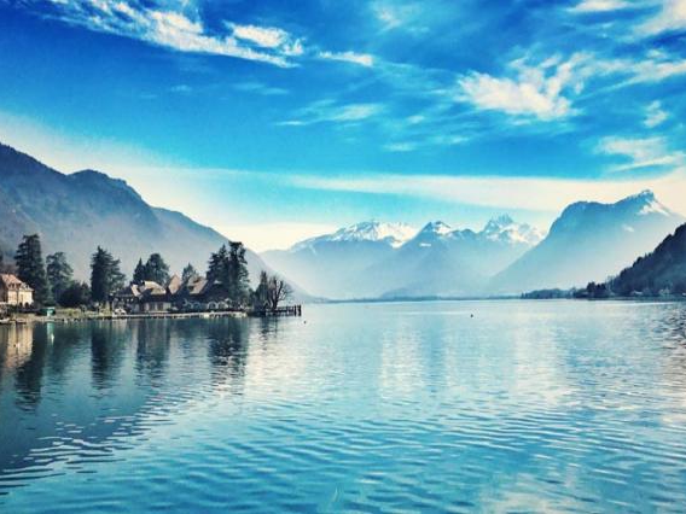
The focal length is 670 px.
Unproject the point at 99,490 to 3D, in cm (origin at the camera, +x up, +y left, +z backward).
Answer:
(-914, 951, -2634)

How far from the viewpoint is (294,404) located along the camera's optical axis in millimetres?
45598

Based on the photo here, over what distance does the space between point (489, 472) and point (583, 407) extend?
17.1 meters

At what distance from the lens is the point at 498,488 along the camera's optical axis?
2603cm

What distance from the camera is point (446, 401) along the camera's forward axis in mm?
46142

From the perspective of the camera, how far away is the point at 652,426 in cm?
3644

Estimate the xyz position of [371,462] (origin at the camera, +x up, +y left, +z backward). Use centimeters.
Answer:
(-919, -127, -3006)

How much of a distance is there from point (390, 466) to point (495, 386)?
2505 centimetres

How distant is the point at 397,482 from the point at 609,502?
788 centimetres

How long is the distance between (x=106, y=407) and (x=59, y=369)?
85.7ft

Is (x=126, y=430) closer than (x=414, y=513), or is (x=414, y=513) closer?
(x=414, y=513)

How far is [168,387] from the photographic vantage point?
5349cm

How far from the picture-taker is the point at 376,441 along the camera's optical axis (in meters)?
34.4

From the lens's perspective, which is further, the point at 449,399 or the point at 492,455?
the point at 449,399

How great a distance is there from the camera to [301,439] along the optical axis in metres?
34.8

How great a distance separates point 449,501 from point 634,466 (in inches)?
373

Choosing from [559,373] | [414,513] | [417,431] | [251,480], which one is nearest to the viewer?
[414,513]

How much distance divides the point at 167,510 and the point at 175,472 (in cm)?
505

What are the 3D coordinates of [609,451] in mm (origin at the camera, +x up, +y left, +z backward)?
(-9051, -12352, -31227)

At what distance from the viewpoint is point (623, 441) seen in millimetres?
33224

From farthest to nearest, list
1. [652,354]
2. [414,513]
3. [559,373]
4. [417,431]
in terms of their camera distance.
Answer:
[652,354] > [559,373] > [417,431] > [414,513]

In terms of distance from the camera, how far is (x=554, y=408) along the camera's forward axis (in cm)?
4260

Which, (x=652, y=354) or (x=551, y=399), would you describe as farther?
(x=652, y=354)
